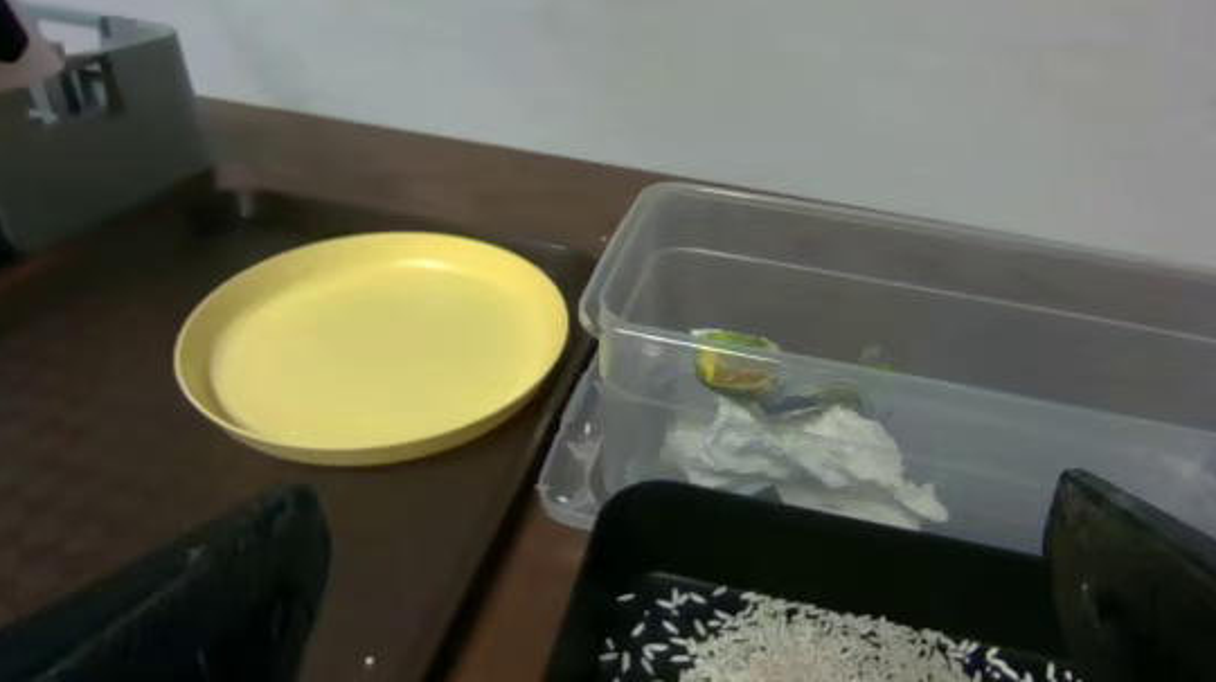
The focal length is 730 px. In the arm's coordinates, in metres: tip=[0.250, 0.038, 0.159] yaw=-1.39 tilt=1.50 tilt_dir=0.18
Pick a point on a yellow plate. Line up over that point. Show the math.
Yellow plate: pixel (370, 347)
Going straight down, the gripper lands: below the image
Error right in the image ≈ -0.147 m
Error up in the image ≈ 0.246 m
Image right, in the arm's axes = (cos(yaw), sin(yaw)) = (cos(-1.39), sin(-1.39)) = (0.180, -0.984)
Image up, in the arm's axes = (-sin(yaw), cos(yaw)) = (0.984, 0.180)
Move = error right * image right + error up * image up = -0.147 * (0.180, -0.984) + 0.246 * (0.984, 0.180) = (0.216, 0.189) m
New position = tip + move = (0.250, 0.038) + (0.216, 0.189) = (0.466, 0.227) m
Distance to move = sqrt(0.216^2 + 0.189^2) = 0.287 m
Lined up before moving (within 0.02 m)? 0.287 >= 0.02, so no
